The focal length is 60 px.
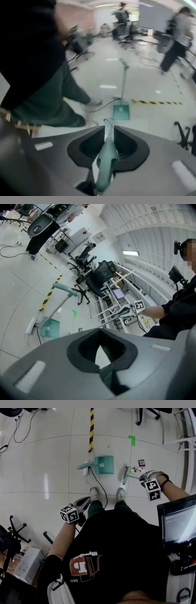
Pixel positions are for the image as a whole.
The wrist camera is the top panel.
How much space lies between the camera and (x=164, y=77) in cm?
82.9

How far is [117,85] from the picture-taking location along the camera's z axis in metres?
1.030

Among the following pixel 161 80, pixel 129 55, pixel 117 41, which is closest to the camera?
pixel 161 80

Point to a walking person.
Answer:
(173, 39)

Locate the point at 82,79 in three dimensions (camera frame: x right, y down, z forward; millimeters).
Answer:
(-343, -414, 1333)

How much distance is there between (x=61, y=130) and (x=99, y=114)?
0.779 meters

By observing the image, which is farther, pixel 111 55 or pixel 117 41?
pixel 117 41

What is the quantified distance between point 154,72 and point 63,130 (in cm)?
223.4

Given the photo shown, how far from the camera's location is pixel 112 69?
4.117 feet

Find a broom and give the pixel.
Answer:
(105, 164)

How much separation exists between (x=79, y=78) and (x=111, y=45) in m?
2.052

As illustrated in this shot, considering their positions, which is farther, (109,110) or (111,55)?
(111,55)

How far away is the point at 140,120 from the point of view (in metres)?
0.683

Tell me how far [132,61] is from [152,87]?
0.888 meters

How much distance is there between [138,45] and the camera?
172.5cm

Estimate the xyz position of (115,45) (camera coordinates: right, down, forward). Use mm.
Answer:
(622, -2164, 1942)

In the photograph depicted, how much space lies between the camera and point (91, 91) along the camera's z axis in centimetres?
111.5

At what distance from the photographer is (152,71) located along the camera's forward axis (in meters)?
0.976

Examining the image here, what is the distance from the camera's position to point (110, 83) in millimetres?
1084
